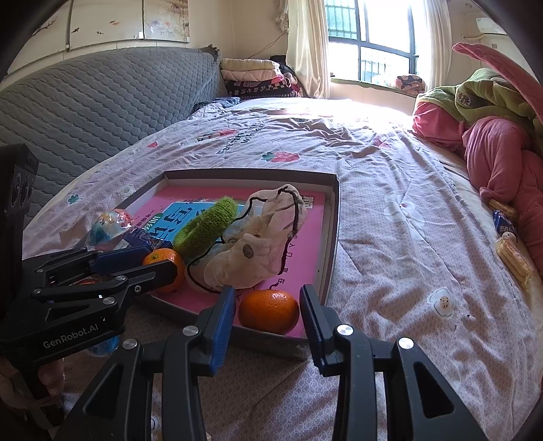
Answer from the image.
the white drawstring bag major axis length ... 95 mm
